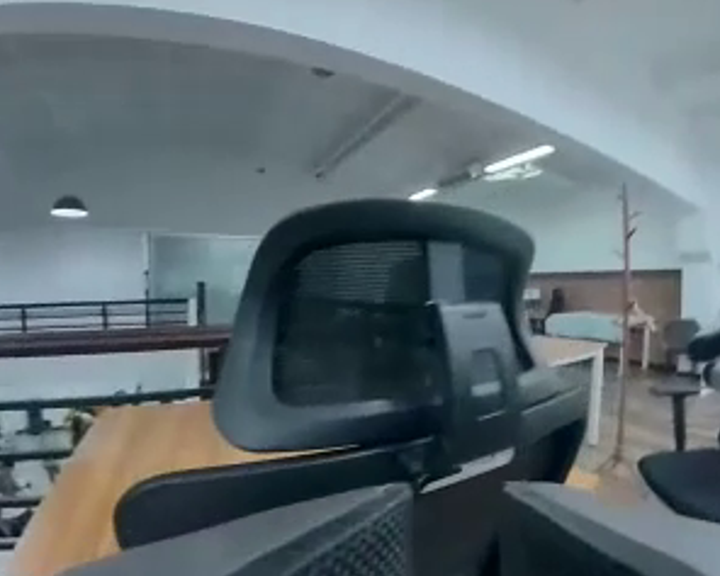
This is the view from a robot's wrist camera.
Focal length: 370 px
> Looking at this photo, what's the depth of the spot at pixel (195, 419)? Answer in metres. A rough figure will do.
Roughly 1.09 m from the viewpoint.
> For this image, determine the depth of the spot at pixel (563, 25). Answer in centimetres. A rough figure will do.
Approximately 211 cm.
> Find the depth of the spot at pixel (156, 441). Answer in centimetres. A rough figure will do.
Looks like 93 cm.
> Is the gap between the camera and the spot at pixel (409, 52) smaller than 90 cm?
Nope.
